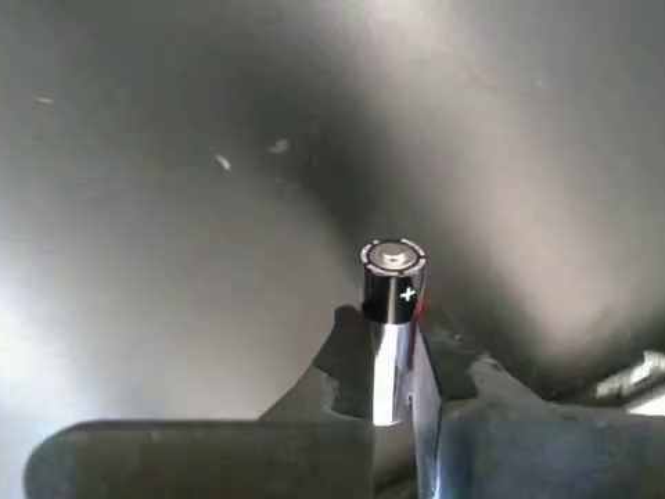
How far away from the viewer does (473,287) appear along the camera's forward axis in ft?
0.517

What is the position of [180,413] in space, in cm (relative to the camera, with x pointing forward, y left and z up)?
(17.0, 5.8, -6.3)

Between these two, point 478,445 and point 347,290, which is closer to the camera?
point 478,445

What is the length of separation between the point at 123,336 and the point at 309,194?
3.20 inches

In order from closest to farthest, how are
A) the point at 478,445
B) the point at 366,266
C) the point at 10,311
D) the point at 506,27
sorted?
the point at 478,445 → the point at 366,266 → the point at 506,27 → the point at 10,311

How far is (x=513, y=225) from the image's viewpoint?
0.491 ft

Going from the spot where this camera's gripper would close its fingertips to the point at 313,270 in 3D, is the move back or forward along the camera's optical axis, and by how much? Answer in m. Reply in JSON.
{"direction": "forward", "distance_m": 0.041}

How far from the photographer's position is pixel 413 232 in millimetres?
147

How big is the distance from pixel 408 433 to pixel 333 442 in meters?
0.039

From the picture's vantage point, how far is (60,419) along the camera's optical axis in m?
0.167

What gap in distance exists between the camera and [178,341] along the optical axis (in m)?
0.156

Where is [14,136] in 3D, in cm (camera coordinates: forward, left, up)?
(12.5, 9.0, 3.2)

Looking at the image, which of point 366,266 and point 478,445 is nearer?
point 478,445

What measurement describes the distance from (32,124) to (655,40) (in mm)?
179

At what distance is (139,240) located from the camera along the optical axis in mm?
141

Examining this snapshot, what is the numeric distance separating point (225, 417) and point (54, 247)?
8.6cm

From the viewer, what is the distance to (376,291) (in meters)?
0.096

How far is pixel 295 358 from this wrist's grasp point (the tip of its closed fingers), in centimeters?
6.2

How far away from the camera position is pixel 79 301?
14.7cm

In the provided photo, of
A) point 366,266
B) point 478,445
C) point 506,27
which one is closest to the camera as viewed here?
point 478,445

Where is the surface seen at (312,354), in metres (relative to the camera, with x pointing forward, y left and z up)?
(0.163, 0.007, -0.038)

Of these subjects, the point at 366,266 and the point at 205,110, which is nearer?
the point at 366,266

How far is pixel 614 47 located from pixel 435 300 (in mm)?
92

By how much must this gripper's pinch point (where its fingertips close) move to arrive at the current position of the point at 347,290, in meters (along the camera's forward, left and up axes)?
(0.045, 0.004, 0.006)

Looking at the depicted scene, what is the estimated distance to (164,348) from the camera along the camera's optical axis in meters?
0.157

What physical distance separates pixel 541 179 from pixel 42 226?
0.157m

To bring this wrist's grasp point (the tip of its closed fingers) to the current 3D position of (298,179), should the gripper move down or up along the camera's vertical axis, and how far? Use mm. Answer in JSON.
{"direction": "up", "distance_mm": 41}
